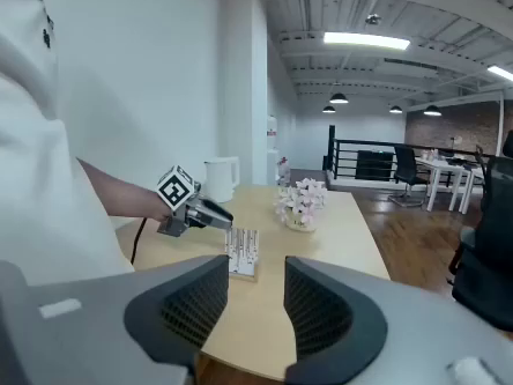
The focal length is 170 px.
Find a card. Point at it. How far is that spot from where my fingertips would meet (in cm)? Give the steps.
Where the fingertips would meet: at (246, 253), depth ≈ 10.7 cm
Card: at (245, 251), depth ≈ 43.5 cm
Ahead = object depth - fingertip depth = 43.5 - 10.7 = 32.8 cm
Right of the fingertips ≈ -2.3 cm
Down from the fingertips ≈ 15.7 cm
Straight-line distance = √(ahead² + right² + down²) = √(32.8² + (-2.3)² + 15.7²) = 36.4 cm
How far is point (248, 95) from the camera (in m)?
1.408
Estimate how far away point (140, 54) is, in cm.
64.1
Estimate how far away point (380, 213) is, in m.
2.270
